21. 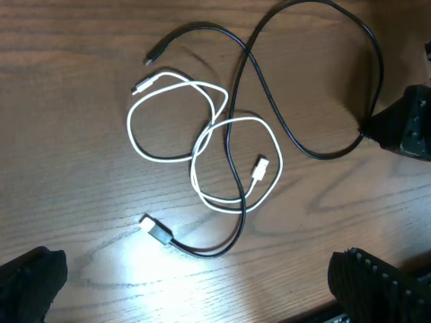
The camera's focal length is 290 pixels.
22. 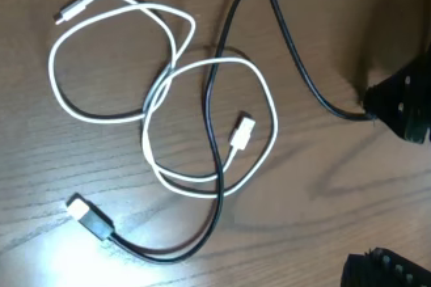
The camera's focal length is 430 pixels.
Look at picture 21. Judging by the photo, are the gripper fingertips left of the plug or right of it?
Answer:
Right.
